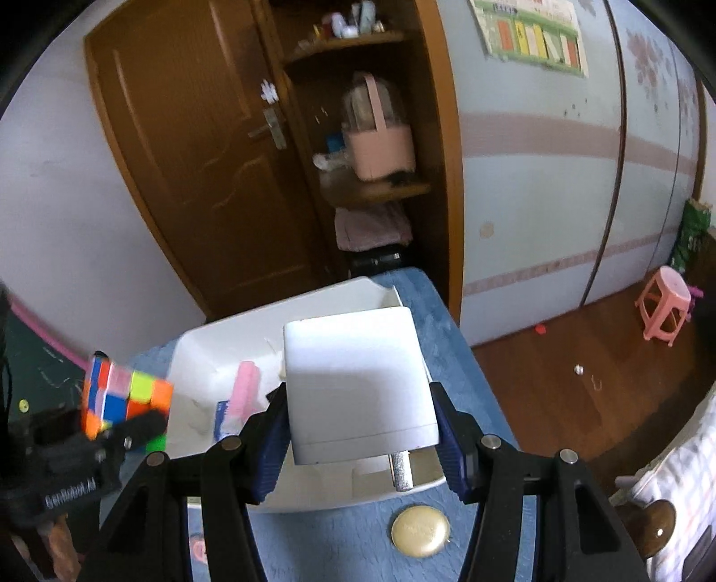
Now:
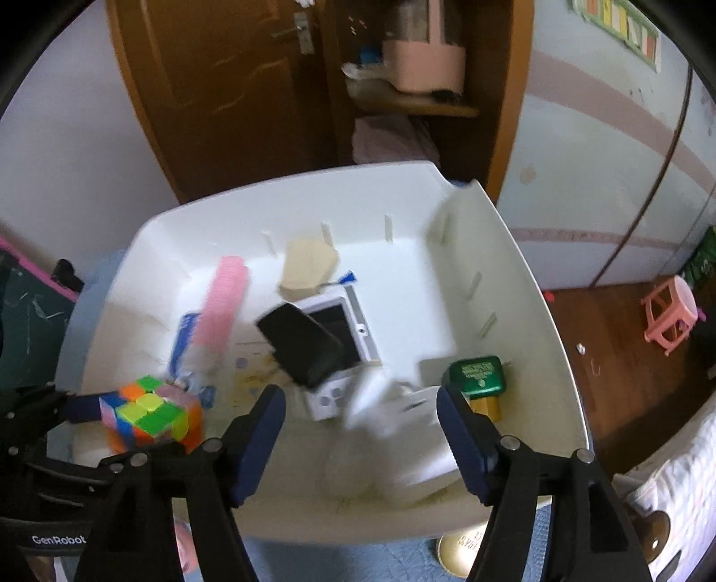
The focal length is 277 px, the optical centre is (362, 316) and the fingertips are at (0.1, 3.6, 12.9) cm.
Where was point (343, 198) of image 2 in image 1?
[312, 313]
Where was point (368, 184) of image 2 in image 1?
[327, 301]
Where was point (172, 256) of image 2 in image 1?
[204, 360]
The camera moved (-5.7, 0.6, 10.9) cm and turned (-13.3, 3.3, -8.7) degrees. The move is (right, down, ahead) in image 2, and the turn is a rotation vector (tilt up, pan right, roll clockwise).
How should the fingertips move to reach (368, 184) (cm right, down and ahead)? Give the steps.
Match in image 1: (327, 301)
Lens distortion: small
With the camera's turn undone = (327, 301) rotated by (13.3, -3.3, 8.7) degrees = (317, 227)
Shift in x = 317 - 368 = -51 px
Pixels from centre = 317 - 362 = -45 px
Depth = (focal length * move right - pixels from centre * move ahead) / shift = (277 * (-5.7) - (-45) * 10.9) / (-51) = (-1578.9 - (-490.5)) / (-51) = -1088.4 / (-51) = 21.3 cm
Right of the camera ~ 0.5 cm
Down from the camera ~ -11.0 cm
Offset = (right, down, depth) - fingertips = (0.5, -11.0, 21.3) - (0.1, 3.6, 12.9) = (0.4, -14.6, 8.4) cm
Would closing now pinch that exact spot? no
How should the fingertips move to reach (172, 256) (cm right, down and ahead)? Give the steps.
Match in image 1: (204, 360)
Lens distortion: too large to triangulate
Estimated depth ~ 23.3 cm
Right of the camera ~ -19.6 cm
Down from the camera ~ -6.2 cm
Offset = (right, down, depth) - fingertips = (-19.6, -6.2, 23.3) - (0.1, 3.6, 12.9) = (-19.7, -9.8, 10.4) cm
Would closing now pinch that exact spot? no
